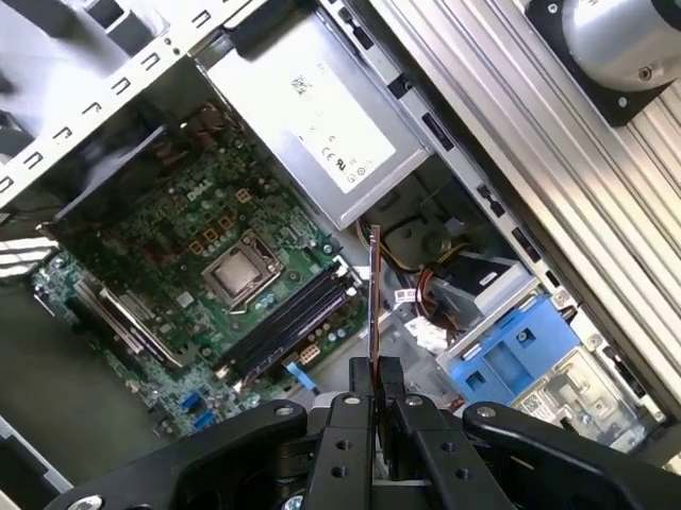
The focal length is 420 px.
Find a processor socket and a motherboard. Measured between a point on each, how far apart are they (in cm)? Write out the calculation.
Processor socket: at (247, 268), depth ≈ 40.6 cm
Motherboard: at (209, 289), depth ≈ 41.0 cm
Offset across the image ≈ 4.4 cm
Depth offset = 41.0 - 40.6 = 0.4 cm
Distance = √(offset across the image² + depth offset²) = √(4.4² + 0.4²) = 4.4 cm
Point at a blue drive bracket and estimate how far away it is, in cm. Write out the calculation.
Position in the image: (526, 344)
Edges: (465, 397), (560, 314)
Span in the image = √((560 - 465)² + (397 - 314)²) = 126 px
Actual span ≈ 8.2 cm
Depth = focal length · actual span / span in the image = 420 · 8.2 / 126 = 27.3 cm
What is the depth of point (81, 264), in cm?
33.1
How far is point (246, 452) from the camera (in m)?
0.096
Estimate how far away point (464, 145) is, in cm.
25.8
